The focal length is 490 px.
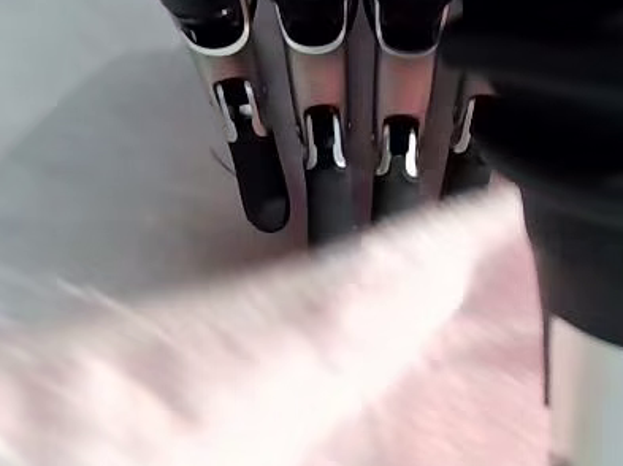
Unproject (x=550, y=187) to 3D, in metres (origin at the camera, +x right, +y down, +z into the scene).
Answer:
(0.028, -0.005, 0.055)

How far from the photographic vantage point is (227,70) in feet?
0.425

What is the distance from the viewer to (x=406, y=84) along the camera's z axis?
123 millimetres

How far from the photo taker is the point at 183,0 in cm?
9.7

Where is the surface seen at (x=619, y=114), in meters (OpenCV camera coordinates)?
(0.030, -0.012, 0.045)

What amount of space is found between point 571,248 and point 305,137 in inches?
3.76

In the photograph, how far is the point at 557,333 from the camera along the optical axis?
2.70 inches

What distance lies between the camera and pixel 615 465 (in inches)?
2.70

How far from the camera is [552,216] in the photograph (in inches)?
2.28

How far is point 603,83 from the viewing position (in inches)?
1.77

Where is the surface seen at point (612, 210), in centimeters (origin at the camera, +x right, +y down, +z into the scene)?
(3.2, -0.2, 4.9)

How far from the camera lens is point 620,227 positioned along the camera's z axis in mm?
50

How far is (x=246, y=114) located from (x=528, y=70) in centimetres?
9.8

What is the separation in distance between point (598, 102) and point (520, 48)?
0.011 metres

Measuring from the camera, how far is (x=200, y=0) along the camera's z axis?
99 mm
